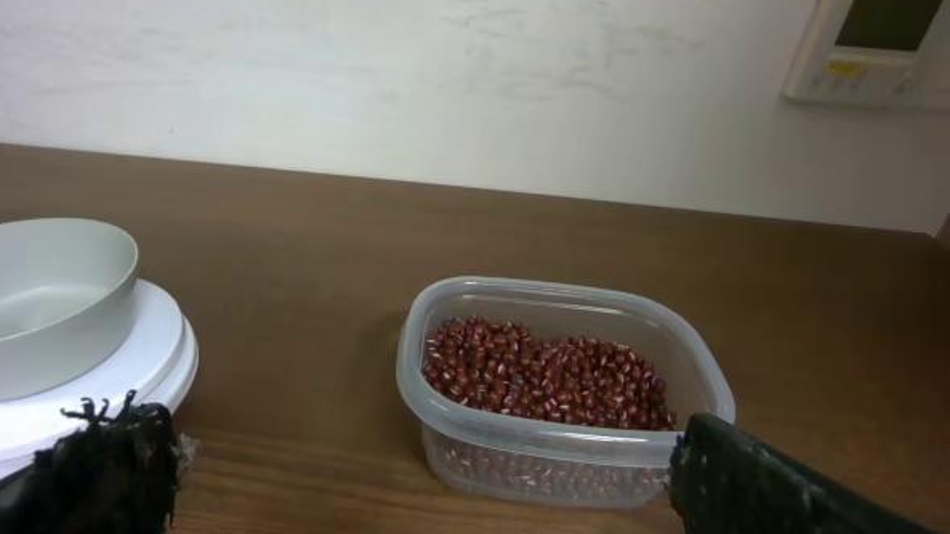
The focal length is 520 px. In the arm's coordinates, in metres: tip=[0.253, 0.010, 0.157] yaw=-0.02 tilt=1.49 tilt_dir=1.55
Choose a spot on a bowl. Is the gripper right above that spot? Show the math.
Bowl: at (29, 279)
Where the gripper would land: below the image
Offset right in the image ~ -0.242 m
Offset up in the image ~ 0.195 m
Image right, in the arm's axes = (cos(yaw), sin(yaw)) = (cos(-0.02), sin(-0.02)) = (1.000, -0.020)
Image up, in the arm's axes = (-sin(yaw), cos(yaw)) = (0.020, 1.000)
Move = offset right * image right + offset up * image up = -0.242 * (1.000, -0.020) + 0.195 * (0.020, 1.000) = (-0.238, 0.200) m
Target = tip + move = (0.253, 0.010) + (-0.238, 0.200) = (0.015, 0.210) m
Distance to move = sqrt((-0.238)**2 + 0.200**2) = 0.311 m
Lined up (within 0.02 m)? 0.311 >= 0.02, so no
